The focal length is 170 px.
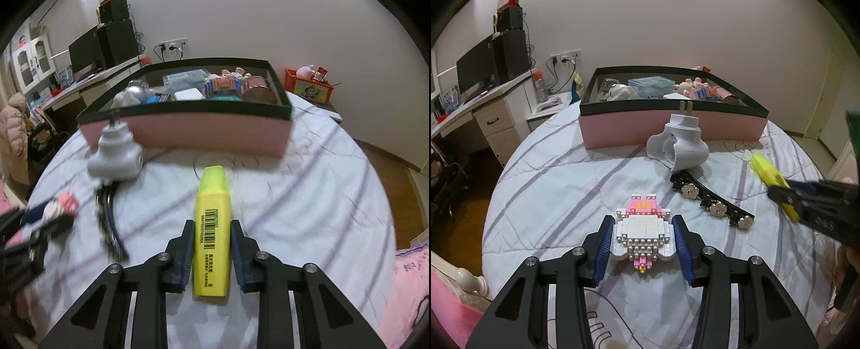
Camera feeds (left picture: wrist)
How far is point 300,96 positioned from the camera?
0.882 meters

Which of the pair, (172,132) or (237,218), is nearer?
(237,218)

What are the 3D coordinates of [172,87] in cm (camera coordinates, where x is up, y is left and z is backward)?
(17.2, 7.0, -25.5)

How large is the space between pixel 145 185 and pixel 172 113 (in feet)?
0.243

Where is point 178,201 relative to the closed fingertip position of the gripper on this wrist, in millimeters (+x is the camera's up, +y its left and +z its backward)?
(21, 29, -10)

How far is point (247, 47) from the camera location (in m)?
0.858

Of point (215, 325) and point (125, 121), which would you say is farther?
point (125, 121)

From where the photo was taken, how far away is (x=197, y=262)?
0.094 meters

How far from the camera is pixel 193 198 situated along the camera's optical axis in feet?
0.459

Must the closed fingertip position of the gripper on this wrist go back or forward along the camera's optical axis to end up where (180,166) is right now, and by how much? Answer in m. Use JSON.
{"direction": "forward", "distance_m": 0.034}

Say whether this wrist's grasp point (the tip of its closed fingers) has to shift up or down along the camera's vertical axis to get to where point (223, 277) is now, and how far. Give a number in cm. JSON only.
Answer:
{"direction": "down", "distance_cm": 2.0}

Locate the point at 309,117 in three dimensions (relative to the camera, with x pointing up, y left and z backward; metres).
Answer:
(0.102, -0.150, -0.206)

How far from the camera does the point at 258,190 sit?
13.9cm

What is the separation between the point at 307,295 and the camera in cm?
4.9

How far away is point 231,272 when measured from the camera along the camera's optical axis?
10.1 centimetres

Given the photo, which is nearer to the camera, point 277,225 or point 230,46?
point 277,225

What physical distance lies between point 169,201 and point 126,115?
0.354 ft

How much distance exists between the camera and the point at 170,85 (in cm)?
25.2

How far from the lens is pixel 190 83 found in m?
0.253

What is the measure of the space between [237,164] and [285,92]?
0.311 ft

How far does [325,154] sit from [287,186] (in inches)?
3.03

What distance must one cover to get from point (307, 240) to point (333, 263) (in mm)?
31

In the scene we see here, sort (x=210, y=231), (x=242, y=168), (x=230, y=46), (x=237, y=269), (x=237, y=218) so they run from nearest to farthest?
(x=237, y=269), (x=210, y=231), (x=237, y=218), (x=242, y=168), (x=230, y=46)

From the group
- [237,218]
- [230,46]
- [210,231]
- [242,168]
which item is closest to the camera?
[210,231]

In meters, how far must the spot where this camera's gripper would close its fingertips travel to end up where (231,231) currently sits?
0.032

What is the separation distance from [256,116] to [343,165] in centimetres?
12.1

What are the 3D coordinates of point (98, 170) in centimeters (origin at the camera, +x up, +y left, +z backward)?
(1.3, 10.9, -13.4)
